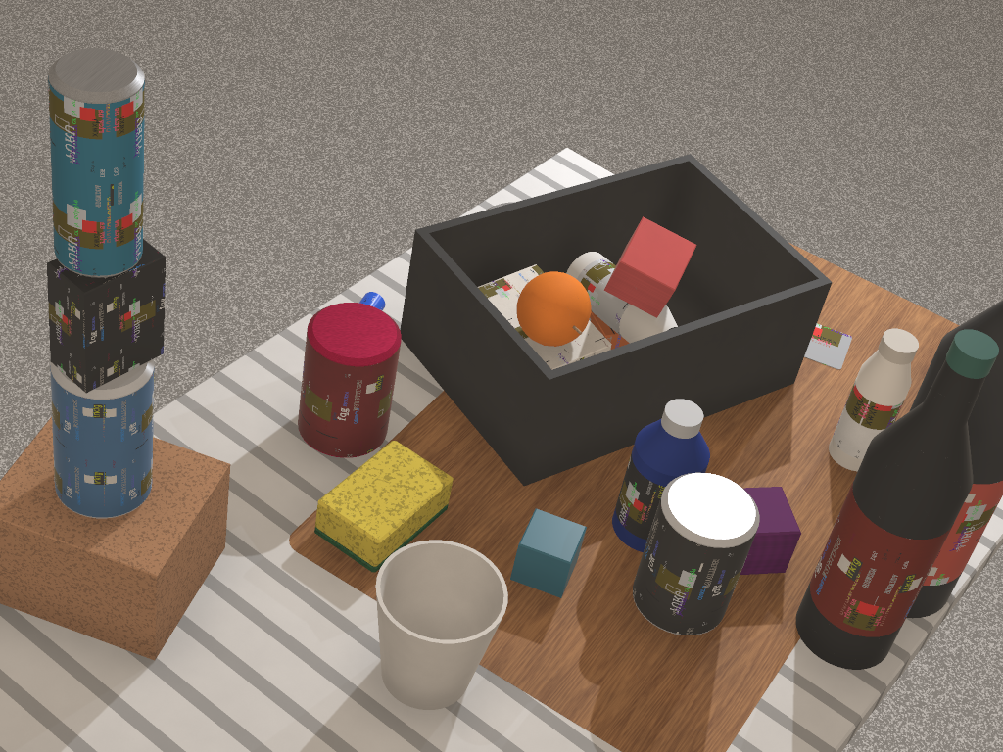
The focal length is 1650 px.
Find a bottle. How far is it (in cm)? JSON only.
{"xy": [658, 467], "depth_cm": 125.5}
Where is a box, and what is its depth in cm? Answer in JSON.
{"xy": [116, 557], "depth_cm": 110.9}
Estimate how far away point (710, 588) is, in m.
1.217
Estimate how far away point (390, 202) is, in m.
3.131
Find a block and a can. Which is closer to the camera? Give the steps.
Block: at (548, 552), depth ≈ 124.2 cm
Can: at (103, 443), depth ≈ 107.8 cm
Comparison: 107.8 < 124.2
Closer to the camera: can
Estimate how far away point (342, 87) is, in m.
3.392
